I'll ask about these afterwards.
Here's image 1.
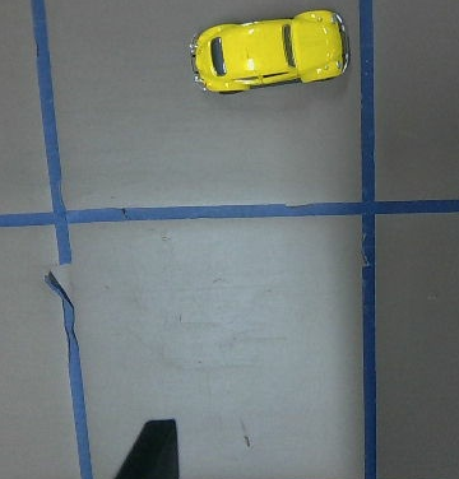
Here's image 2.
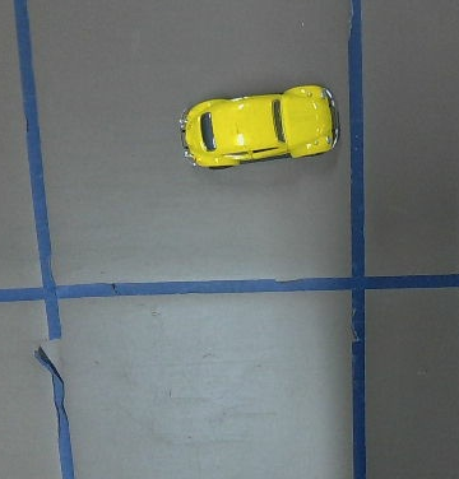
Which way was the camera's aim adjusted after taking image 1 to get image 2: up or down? Up.
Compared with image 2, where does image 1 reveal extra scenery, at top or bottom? Bottom.
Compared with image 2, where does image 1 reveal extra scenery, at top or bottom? Bottom.
